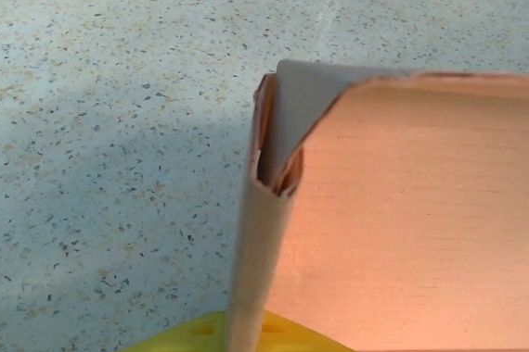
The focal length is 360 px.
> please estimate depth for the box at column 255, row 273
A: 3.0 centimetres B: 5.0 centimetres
B
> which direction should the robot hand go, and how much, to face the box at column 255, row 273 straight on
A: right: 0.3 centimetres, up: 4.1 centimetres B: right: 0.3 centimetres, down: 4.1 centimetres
A
